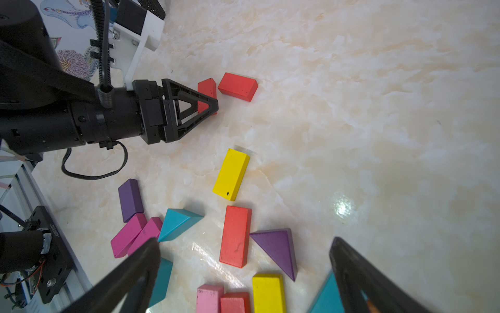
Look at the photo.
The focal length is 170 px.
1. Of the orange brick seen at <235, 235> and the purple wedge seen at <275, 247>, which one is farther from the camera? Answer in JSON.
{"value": "orange brick"}
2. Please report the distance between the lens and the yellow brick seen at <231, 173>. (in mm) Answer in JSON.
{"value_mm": 231}
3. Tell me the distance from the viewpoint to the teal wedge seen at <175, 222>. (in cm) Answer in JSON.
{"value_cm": 22.7}
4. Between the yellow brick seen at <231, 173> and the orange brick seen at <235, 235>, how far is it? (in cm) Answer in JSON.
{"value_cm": 7.0}
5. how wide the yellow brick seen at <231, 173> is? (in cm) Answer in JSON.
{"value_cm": 3.2}
